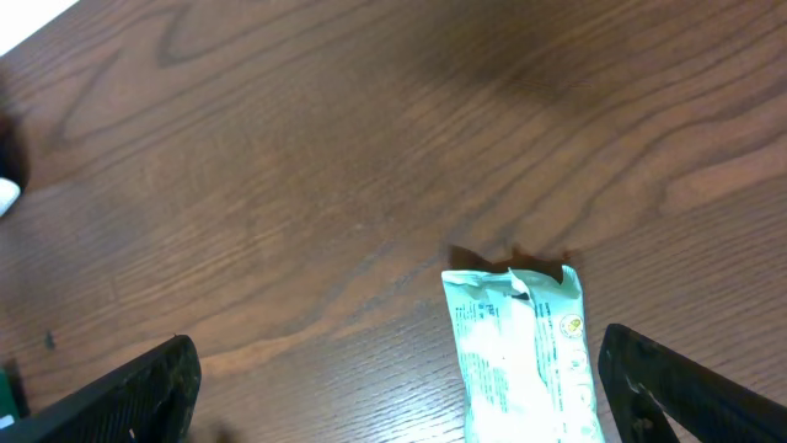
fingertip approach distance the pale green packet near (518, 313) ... 11 cm
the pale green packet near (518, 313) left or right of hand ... right
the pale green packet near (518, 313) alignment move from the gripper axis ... right by 7 cm, down by 7 cm
